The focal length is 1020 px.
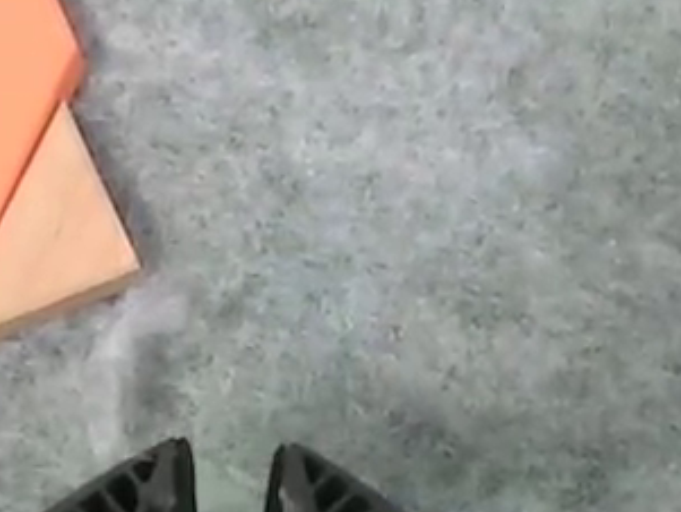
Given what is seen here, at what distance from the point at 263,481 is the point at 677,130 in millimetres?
102

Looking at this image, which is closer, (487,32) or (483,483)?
(483,483)

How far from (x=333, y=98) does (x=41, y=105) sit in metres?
0.054

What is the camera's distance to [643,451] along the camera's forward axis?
181mm

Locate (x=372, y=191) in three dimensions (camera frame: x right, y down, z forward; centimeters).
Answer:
(0.6, -1.2, 19.1)

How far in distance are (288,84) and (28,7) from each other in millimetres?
50

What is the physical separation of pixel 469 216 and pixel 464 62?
1.24 inches

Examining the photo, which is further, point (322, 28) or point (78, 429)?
point (322, 28)

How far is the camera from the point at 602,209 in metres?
0.195

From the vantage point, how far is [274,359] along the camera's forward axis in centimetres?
17.9

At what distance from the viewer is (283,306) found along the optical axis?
0.182m

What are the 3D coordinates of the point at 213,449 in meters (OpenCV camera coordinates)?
(-0.021, 0.033, 0.172)

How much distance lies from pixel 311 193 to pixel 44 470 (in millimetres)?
68

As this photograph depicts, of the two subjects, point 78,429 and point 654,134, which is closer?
point 78,429

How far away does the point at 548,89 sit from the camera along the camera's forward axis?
202 mm

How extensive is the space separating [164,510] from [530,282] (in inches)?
3.81

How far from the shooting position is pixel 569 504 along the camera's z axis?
0.580 feet

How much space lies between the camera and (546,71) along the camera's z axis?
203mm

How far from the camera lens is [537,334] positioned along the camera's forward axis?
18.6cm

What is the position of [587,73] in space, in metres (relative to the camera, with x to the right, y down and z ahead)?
(0.047, -0.035, 0.204)

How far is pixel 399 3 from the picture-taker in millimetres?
204
